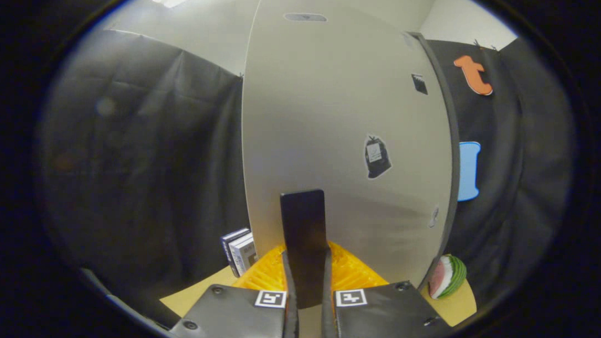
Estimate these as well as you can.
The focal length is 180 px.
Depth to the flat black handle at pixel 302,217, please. 12.9 cm.
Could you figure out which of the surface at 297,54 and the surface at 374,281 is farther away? The surface at 297,54.
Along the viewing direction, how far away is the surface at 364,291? 6.4 cm.
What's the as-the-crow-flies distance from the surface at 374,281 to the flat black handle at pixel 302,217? 7.2 cm.
